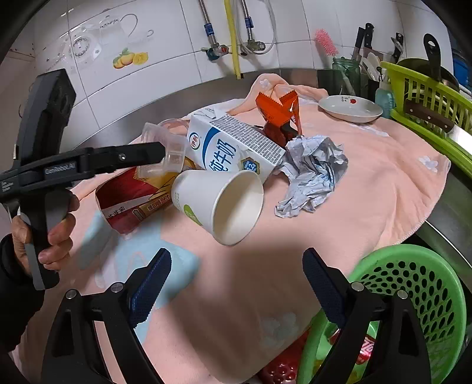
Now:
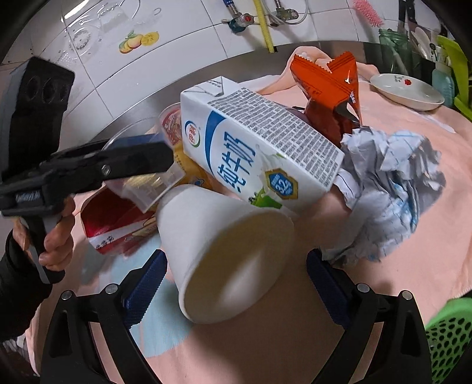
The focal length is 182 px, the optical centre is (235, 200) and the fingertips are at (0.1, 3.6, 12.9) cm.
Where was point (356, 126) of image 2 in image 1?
[295, 137]
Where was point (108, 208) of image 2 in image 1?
[122, 186]
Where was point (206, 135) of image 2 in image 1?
[205, 141]
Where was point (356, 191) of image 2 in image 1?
[296, 175]
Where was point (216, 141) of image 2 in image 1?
[212, 145]
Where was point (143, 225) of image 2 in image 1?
[149, 199]
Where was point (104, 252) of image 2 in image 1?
[114, 223]
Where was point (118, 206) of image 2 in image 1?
[131, 185]
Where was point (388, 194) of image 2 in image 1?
[315, 172]
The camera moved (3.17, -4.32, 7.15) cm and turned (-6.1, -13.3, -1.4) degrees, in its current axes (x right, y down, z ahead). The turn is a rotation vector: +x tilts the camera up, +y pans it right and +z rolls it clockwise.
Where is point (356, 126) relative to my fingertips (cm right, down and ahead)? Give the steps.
Match in image 1: (295, 137)
Lens distortion: too large to triangulate
Estimated depth: about 11.4 cm
Right of the camera: about 9.8 cm
Down from the camera: about -6.0 cm
Offset = (right, down, depth) - fingertips = (9.8, -6.0, 11.4) - (0.1, 3.6, 12.9) = (9.7, -9.6, -1.5) cm
Between the fingers? no
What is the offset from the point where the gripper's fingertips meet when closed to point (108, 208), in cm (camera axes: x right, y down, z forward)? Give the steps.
Match in image 1: (122, 186)
Lens distortion: too large to triangulate
Estimated depth: about 14.0 cm
Right of the camera: about -11.8 cm
Down from the camera: about 0.7 cm
Offset = (right, down, depth) - fingertips = (-11.8, 0.7, 14.0) - (0.1, 3.6, 12.9) = (-11.9, -2.9, 1.1) cm
Between the fingers? no
